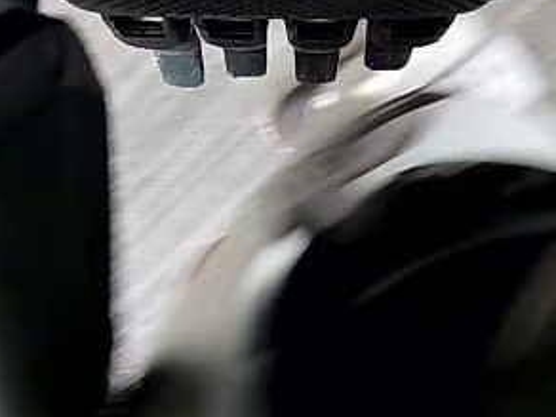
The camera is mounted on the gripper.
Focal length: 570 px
Pick the nearer of the spot at pixel (x=193, y=138) and the spot at pixel (x=105, y=385). -> spot at pixel (x=105, y=385)
depth of the spot at pixel (x=162, y=343)
In cm, please. No need to be exact. Leave out the unit. -> 10
Is it the spot at pixel (x=202, y=197) or the spot at pixel (x=54, y=254) that's farther from the camera? -> spot at pixel (x=202, y=197)
Distance from camera: which is greater, the spot at pixel (x=107, y=303) or the spot at pixel (x=242, y=139)? -> spot at pixel (x=242, y=139)
